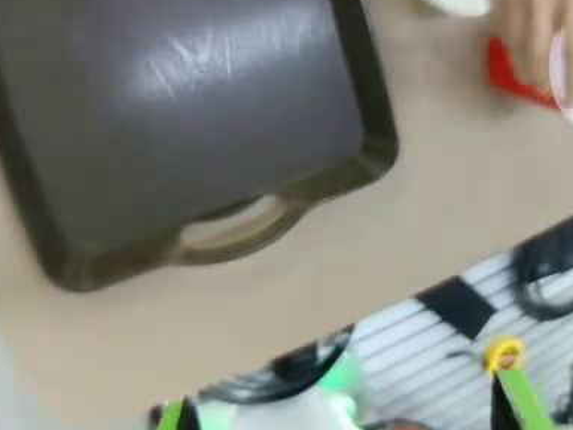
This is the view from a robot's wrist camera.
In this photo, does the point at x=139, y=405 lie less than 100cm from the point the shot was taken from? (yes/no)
yes
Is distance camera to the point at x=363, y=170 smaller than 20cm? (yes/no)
no
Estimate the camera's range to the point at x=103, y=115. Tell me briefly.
About 36.6cm from the camera.
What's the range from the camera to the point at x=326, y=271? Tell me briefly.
Looks like 47.0cm.
